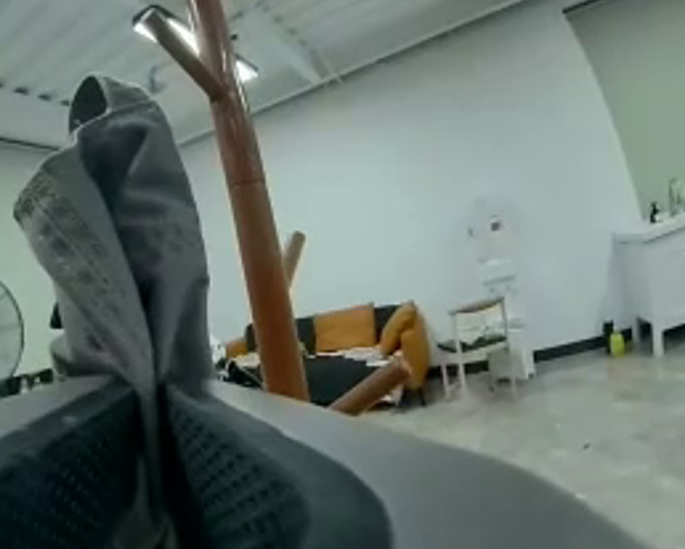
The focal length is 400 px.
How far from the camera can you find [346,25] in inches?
141.17

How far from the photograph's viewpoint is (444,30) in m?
3.71

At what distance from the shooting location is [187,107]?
4.38 meters

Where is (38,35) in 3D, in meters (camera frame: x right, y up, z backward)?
(-2.190, 1.819, -2.077)

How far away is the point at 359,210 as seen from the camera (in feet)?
14.36

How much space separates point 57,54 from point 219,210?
2.81 metres

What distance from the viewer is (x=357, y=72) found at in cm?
414.6

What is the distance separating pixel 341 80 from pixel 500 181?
189.2 centimetres

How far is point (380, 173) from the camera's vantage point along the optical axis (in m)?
4.24

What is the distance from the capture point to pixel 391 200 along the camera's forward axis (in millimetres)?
4256

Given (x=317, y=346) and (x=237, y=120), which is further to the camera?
(x=317, y=346)

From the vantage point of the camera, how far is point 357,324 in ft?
14.65

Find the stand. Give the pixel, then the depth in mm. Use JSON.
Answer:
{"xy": [227, 133], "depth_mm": 309}

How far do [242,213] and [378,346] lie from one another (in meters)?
4.04

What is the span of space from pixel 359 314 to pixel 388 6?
3.02 m

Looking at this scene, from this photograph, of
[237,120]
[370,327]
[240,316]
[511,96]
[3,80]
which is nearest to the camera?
[237,120]

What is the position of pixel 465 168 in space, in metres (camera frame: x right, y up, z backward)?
(1.199, 0.941, -4.007)

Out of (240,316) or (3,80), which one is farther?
(240,316)

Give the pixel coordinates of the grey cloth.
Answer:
[128, 266]
